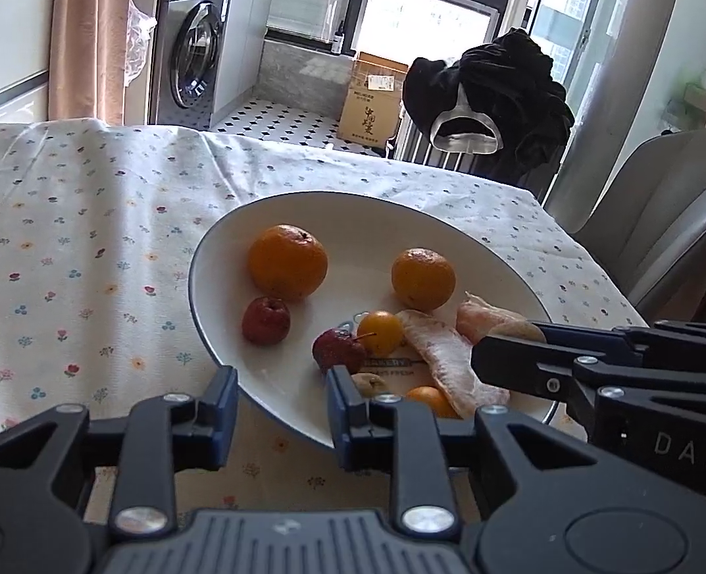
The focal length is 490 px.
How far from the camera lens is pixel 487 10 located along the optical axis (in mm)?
2358

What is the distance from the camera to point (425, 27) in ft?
8.287

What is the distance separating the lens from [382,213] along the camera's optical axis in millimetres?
333

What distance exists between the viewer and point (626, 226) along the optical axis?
1.118 m

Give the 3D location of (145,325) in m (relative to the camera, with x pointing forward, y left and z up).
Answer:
(0.241, 0.108, -0.021)

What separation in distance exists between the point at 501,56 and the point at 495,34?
63.82 inches

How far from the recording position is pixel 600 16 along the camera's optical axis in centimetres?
122.5

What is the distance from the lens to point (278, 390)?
8.98 inches

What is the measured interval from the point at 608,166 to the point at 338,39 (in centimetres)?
189.0

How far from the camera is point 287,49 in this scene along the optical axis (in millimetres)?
2565

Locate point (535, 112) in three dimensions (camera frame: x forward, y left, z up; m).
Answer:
(1.098, -0.461, 0.417)

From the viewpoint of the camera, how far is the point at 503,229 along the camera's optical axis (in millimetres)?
448

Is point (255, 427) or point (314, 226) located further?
point (314, 226)

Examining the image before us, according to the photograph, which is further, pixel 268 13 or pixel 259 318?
pixel 268 13

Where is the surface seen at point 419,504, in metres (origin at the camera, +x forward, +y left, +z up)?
(0.066, -0.010, -0.032)

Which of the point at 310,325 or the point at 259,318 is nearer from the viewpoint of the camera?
the point at 259,318

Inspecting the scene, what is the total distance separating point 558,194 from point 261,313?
4.184ft

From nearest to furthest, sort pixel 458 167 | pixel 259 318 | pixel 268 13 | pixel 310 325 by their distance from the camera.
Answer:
pixel 259 318 < pixel 310 325 < pixel 458 167 < pixel 268 13

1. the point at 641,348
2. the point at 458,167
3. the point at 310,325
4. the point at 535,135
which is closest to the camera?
the point at 641,348

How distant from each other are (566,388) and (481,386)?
8.4 centimetres

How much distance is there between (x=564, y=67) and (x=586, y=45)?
11.8 centimetres

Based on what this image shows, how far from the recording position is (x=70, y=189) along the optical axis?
1.048ft

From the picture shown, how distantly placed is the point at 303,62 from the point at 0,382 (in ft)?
9.110
